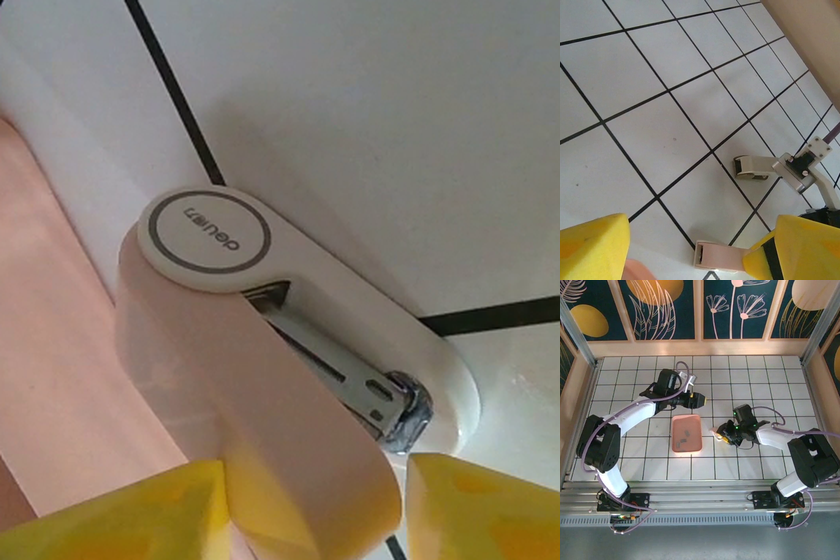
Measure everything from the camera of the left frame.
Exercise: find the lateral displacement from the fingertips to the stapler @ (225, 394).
I'd say 0.5 inches to the left.
